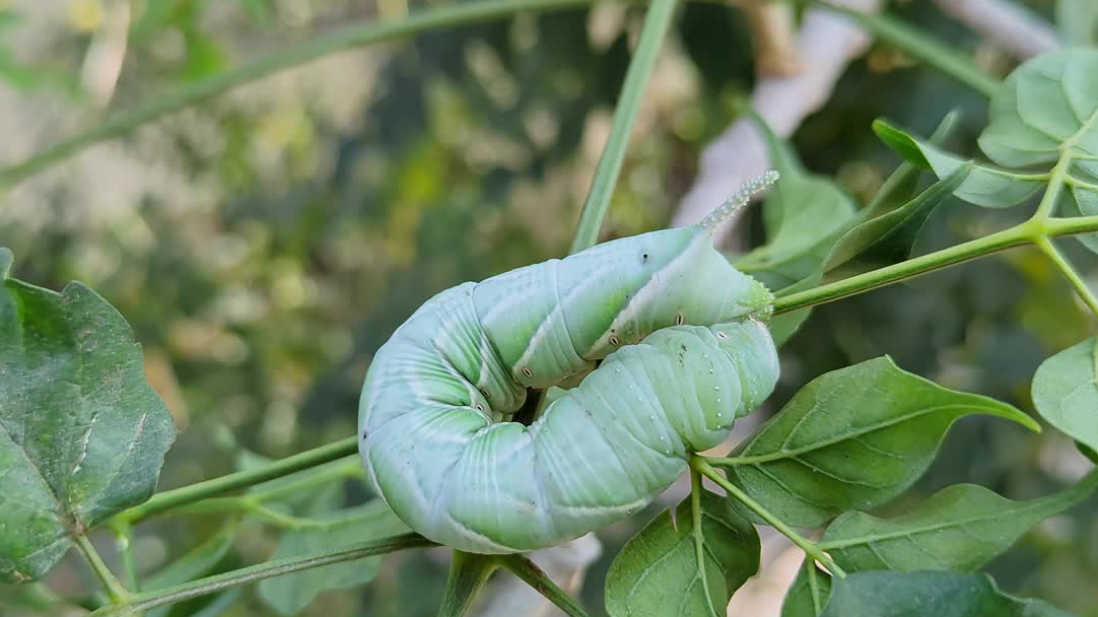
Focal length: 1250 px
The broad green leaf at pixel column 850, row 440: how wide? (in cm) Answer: Approx. 1.6 cm.
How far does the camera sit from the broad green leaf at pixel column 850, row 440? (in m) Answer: Approx. 0.145 m.
